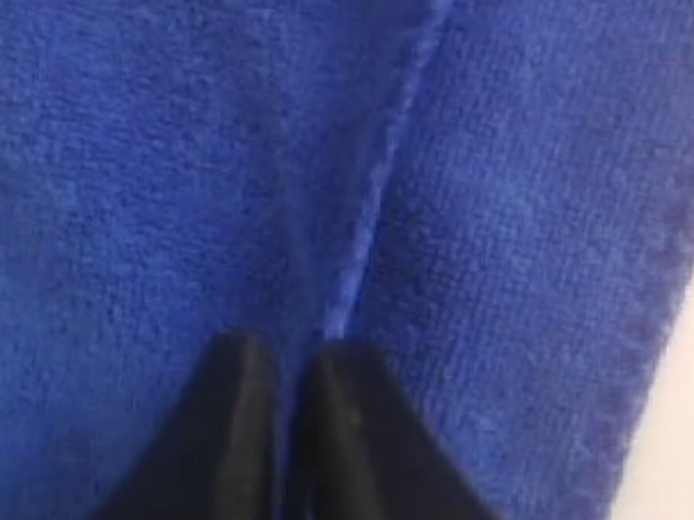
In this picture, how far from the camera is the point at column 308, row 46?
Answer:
12.6 cm
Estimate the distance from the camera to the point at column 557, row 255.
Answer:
12.6 cm
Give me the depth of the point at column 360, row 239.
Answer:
12.5 cm
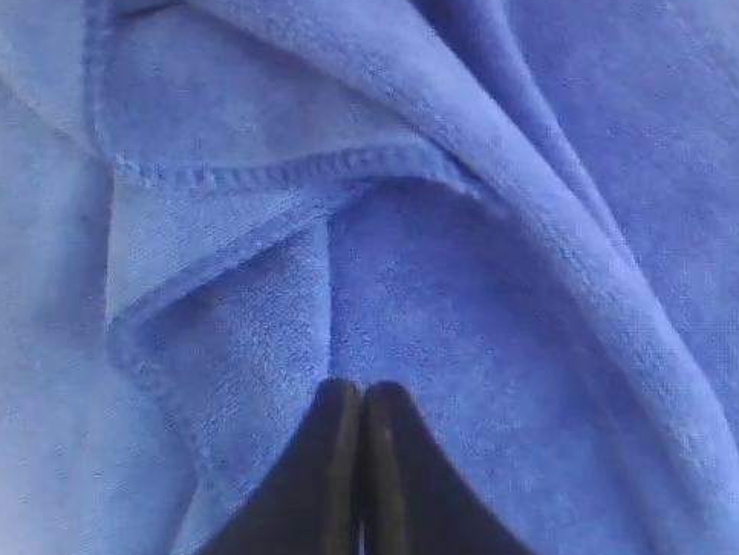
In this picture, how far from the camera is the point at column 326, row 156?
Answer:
17.1 cm
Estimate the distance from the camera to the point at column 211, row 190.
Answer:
18.3 cm
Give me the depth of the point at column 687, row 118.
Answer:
17.3 cm
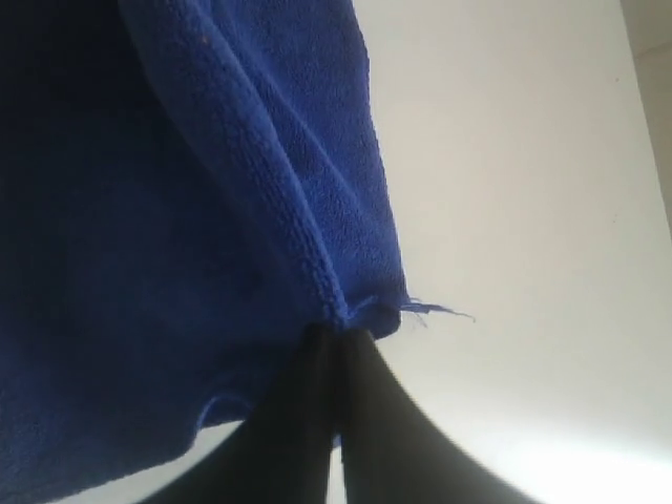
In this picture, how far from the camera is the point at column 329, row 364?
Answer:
9.8 cm
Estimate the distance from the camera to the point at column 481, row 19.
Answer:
34.1 cm
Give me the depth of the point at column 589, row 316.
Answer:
37.7 cm
